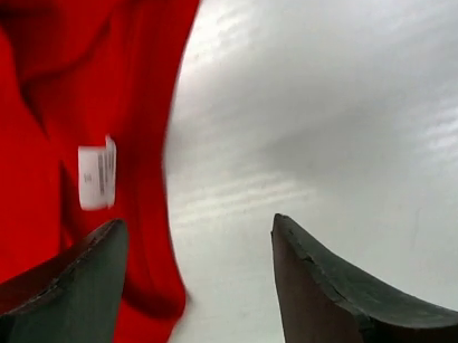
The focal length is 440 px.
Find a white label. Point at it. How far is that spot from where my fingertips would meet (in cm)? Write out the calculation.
Where the fingertips would meet: pixel (198, 229), depth ≈ 14.9 cm
White label: pixel (95, 175), depth ≈ 20.3 cm
Forward = object depth - fingertip depth = 20.3 - 14.9 = 5.4 cm
Right of the fingertips ≈ -5.0 cm
Down from the fingertips ≈ -1.7 cm
Total distance = √(forward² + right² + down²) = √(5.4² + (-5.0)² + (-1.7)²) = 7.6 cm
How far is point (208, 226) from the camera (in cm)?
21.8
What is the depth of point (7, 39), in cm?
20.1
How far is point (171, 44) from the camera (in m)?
0.190
